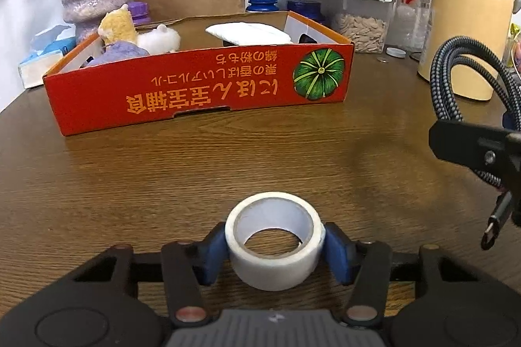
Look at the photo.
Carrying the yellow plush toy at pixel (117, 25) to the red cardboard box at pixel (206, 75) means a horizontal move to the right in the frame.
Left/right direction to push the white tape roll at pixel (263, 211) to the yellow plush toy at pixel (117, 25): left.
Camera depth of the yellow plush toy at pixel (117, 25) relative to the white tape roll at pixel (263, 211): farther.
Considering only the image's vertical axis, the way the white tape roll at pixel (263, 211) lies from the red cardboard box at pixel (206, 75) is down.
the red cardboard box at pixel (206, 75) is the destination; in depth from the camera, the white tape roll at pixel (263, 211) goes farther
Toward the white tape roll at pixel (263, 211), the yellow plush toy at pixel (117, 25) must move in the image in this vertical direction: down.
